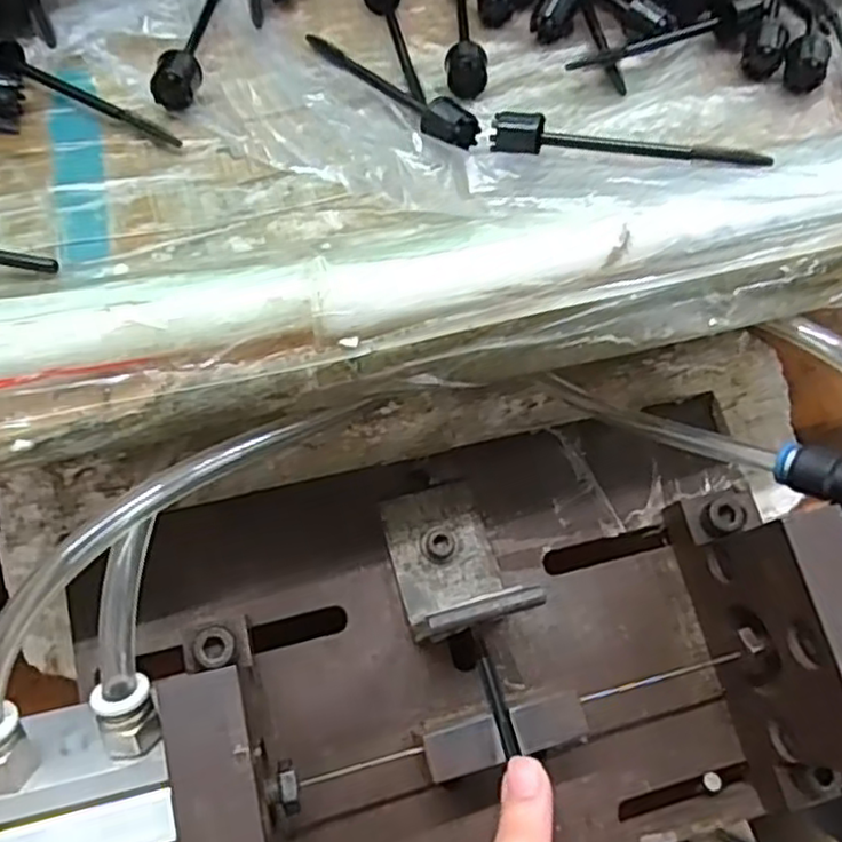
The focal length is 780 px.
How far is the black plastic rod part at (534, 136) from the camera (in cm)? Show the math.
Opposite edges: (491, 143), (771, 157)
True span ≈ 9.0 cm
Span in pixels = √((771 - 491)² + (157 - 143)²) = 280 px
Depth = focal length · true span / span in pixels = 780 · 9.0 / 280 = 25.1 cm
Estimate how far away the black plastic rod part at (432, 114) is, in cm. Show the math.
Opposite edges: (310, 45), (479, 125)
True span ≈ 6.6 cm
Span in pixels = √((479 - 310)² + (125 - 45)²) = 187 px
Depth = focal length · true span / span in pixels = 780 · 6.6 / 187 = 27.5 cm
